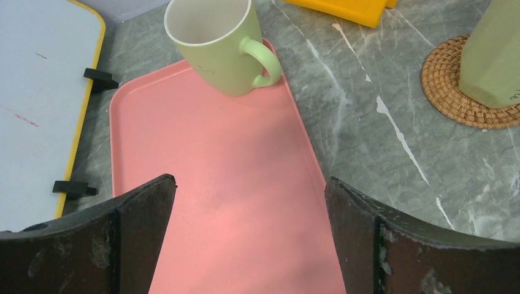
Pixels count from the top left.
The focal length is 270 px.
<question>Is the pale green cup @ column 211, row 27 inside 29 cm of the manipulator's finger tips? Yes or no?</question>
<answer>yes</answer>
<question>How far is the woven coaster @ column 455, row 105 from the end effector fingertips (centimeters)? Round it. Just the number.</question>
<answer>23</answer>
